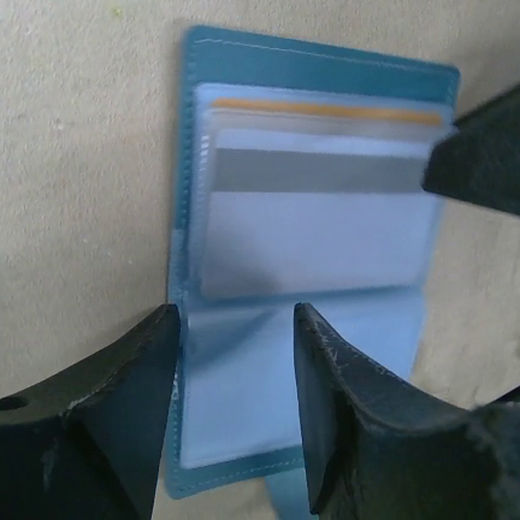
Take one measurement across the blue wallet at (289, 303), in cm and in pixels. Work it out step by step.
Actual span ≈ 15.8 cm
Edges: (268, 474), (323, 45)
Apparent span = √((323 - 268)² + (474 - 45)²) = 433 px
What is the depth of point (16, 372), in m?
0.14
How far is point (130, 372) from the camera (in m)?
0.09
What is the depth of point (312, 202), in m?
0.15
